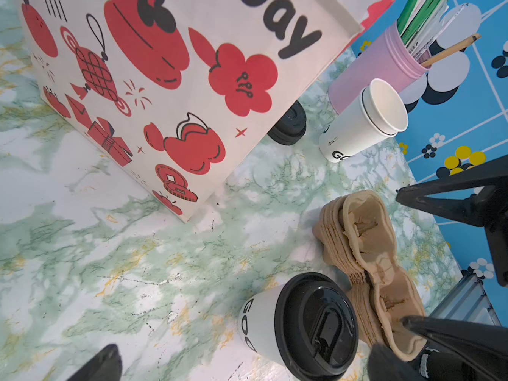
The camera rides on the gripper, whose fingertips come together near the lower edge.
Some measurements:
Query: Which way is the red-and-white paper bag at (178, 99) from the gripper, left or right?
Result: left
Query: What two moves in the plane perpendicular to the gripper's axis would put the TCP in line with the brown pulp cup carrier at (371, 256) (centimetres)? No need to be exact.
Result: right by 19 cm / down by 13 cm
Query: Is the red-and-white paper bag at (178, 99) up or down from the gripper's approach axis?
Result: up
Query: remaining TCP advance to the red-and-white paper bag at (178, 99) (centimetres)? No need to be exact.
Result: 12 cm
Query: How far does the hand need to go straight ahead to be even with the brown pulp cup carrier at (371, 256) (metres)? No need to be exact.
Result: 0.23 m
